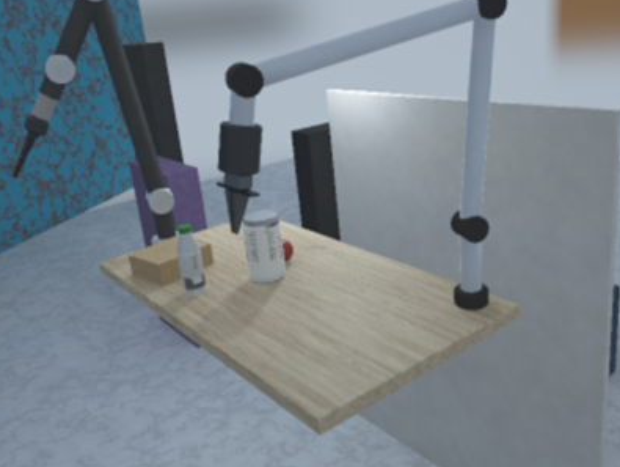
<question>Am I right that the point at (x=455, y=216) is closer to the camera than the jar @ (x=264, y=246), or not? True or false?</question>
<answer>true</answer>
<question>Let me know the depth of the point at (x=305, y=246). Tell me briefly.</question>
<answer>Somewhere near 5.5 ft.</answer>
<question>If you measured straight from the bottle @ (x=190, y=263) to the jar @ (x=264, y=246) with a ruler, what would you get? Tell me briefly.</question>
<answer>My estimate is 0.5 ft.</answer>
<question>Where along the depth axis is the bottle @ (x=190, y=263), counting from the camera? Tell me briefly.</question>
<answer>About 4.7 ft.</answer>
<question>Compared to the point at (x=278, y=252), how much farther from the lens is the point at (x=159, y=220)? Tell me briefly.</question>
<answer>That's about 0.9 ft.</answer>
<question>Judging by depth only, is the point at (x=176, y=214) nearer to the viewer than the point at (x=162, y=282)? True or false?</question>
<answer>false</answer>
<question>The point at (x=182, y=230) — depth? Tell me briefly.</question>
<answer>It's roughly 4.6 ft from the lens.</answer>
